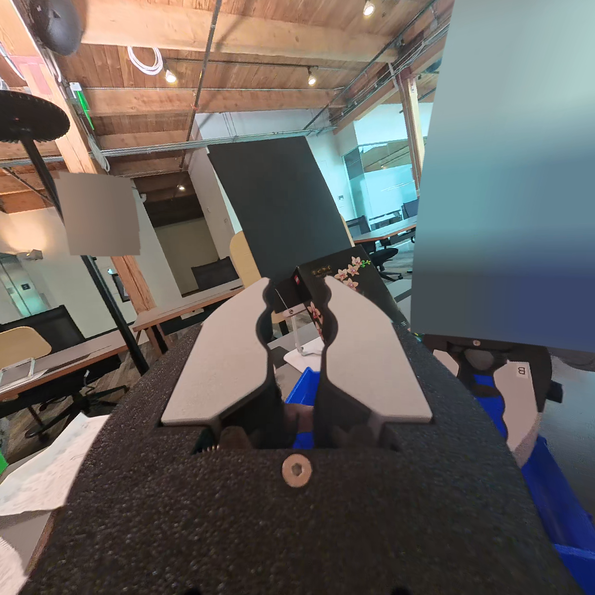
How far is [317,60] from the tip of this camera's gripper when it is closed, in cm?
525.6

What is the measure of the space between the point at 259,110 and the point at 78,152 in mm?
3111

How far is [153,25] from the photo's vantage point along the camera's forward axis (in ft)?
7.88

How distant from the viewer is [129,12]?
2302 millimetres

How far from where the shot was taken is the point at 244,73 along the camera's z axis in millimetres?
3723

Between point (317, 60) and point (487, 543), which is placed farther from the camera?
point (317, 60)

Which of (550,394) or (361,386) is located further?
(550,394)

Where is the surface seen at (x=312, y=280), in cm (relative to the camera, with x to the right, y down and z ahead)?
(3.3, -3.8, 56.2)

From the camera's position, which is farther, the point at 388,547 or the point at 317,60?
the point at 317,60

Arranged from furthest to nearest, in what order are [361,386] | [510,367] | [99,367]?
[99,367]
[510,367]
[361,386]

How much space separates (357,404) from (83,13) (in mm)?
3720

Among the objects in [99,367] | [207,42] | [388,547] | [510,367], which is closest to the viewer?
[388,547]

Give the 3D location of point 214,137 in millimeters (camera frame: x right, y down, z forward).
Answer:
(-1487, -2867, 4462)

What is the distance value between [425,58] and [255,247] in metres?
5.14

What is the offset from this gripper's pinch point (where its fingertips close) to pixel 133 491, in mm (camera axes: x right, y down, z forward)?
(-33, 48, -94)

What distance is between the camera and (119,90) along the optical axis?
10.829ft

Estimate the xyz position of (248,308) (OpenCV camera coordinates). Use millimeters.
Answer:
(-20, 5, 102)

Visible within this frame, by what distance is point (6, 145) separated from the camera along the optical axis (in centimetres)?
331.3

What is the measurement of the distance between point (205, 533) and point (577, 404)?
0.52 m

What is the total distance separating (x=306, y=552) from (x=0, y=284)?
20.153ft

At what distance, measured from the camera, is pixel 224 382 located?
72 mm

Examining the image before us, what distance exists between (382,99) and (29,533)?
20.040ft

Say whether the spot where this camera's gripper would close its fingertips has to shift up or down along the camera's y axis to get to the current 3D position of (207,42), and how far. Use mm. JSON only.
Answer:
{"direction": "up", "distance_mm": 2485}

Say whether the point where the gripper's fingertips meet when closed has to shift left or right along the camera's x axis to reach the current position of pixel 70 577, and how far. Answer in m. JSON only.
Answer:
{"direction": "left", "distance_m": 0.035}

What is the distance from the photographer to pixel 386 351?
0.267 feet

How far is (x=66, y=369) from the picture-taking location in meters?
1.42

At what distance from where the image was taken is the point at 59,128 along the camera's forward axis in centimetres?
132.4
